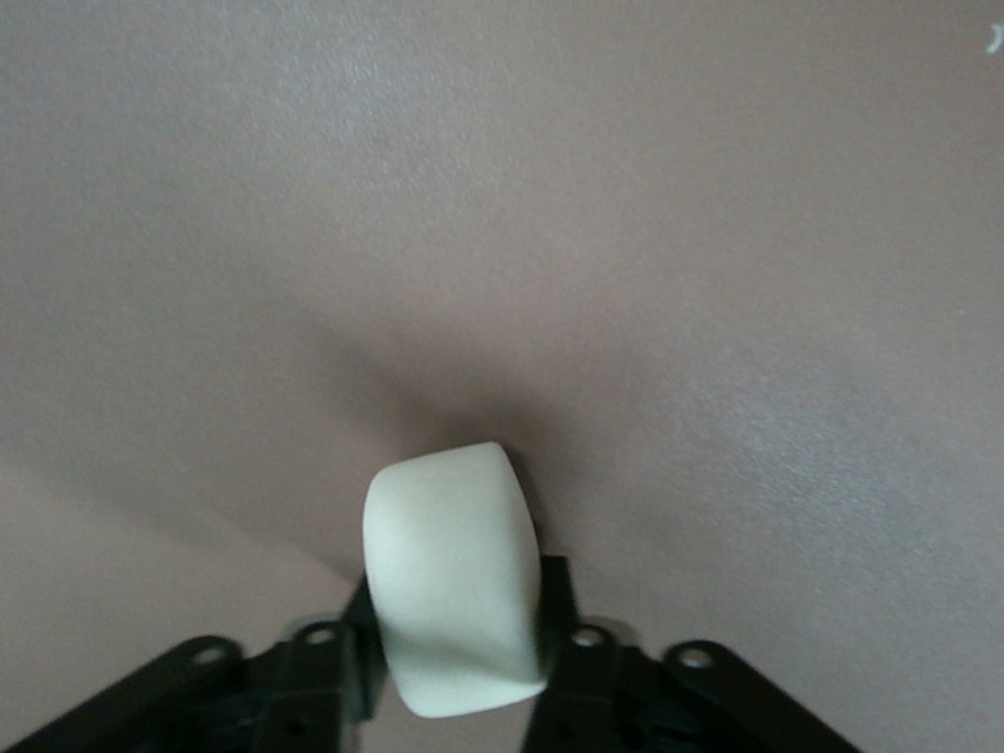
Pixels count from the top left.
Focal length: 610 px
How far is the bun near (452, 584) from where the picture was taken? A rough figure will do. Maybe 12 centimetres.
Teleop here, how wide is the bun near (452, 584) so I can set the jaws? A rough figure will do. About 4 centimetres.
